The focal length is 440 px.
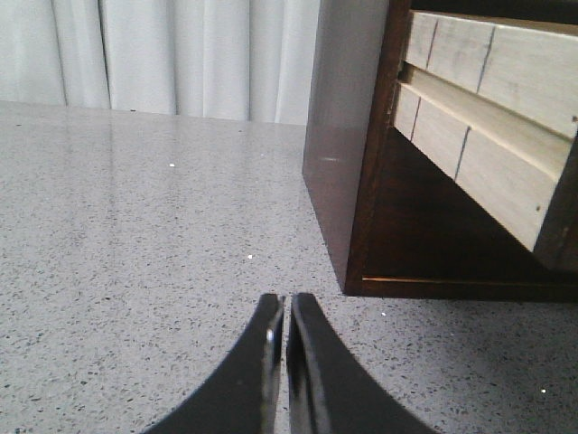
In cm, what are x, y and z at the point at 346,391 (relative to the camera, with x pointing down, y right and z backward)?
(3.1, 0.9, -7.1)

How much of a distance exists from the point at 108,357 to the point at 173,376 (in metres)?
0.037

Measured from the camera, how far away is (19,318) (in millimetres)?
254

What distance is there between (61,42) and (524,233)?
76.1cm

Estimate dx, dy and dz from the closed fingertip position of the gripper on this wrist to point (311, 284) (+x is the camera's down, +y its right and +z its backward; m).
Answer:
(0.027, 0.016, -0.195)

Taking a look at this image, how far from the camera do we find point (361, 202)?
276mm

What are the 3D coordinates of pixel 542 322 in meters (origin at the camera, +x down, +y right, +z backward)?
(0.080, 0.165, -0.294)

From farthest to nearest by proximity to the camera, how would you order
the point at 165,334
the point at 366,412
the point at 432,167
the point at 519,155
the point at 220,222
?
the point at 220,222 > the point at 432,167 > the point at 165,334 > the point at 519,155 > the point at 366,412

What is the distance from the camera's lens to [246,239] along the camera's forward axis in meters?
0.365

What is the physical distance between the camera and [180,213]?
0.399 metres

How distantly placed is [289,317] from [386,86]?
5.54 inches

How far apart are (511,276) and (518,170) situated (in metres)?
0.199

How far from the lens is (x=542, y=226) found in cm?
12.6

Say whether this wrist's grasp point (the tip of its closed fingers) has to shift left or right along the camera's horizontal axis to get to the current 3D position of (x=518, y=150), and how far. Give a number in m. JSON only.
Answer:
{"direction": "right", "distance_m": 0.071}

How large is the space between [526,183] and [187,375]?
7.06 inches

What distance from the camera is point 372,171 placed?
26.9cm

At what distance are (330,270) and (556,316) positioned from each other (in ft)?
0.504

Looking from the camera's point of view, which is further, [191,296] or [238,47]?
[238,47]

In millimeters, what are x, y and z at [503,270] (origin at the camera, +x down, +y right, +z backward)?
(49, 145, -305)

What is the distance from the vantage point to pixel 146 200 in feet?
1.377

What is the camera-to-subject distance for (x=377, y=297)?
30.4 cm

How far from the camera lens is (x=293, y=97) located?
76.1cm

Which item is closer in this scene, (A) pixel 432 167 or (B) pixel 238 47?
(A) pixel 432 167

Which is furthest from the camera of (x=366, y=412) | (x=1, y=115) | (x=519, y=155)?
(x=1, y=115)

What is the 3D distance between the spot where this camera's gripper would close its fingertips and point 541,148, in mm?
87

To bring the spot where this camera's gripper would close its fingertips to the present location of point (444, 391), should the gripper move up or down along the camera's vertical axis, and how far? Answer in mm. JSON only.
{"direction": "down", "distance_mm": 66}
